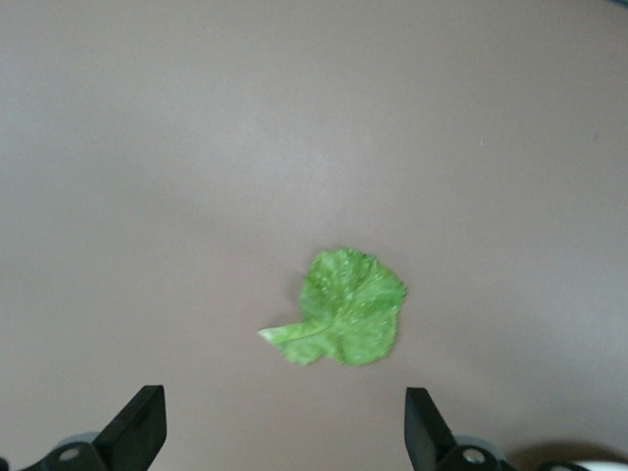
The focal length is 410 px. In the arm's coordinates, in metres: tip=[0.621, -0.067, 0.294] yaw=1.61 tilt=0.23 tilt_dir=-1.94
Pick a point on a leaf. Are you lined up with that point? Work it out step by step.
Leaf: pixel (352, 296)
Spot straight below the gripper: (356, 313)
Error right in the image ≈ -0.004 m
Error up in the image ≈ 0.018 m
Image right, in the arm's axes = (cos(yaw), sin(yaw)) = (cos(1.61), sin(1.61)) = (-0.039, 0.999)
Image up, in the arm's axes = (-sin(yaw), cos(yaw)) = (-0.999, -0.039)
Move = error right × image right + error up × image up = -0.004 × (-0.039, 0.999) + 0.018 × (-0.999, -0.039) = (-0.018, -0.005) m
New position = tip + move = (0.621, -0.067) + (-0.018, -0.005) = (0.603, -0.072) m
Length of the move = √((-0.018)² + (-0.005)²) = 0.019 m
Lined up (within 0.02 m)? 0.019 < 0.02, so yes
